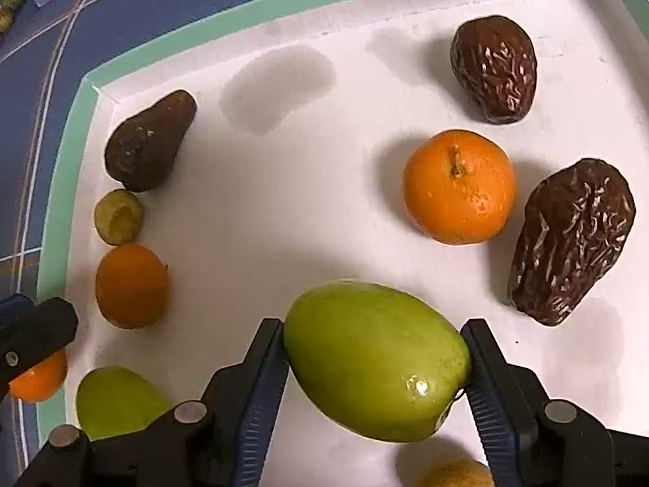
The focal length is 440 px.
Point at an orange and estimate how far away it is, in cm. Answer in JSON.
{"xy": [460, 186], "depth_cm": 13.3}
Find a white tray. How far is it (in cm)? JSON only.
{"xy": [318, 87], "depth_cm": 19.7}
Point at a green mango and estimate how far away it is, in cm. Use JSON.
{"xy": [373, 356], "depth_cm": 9.5}
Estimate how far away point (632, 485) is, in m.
0.060
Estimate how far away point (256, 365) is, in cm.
9.2
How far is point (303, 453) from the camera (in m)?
0.144
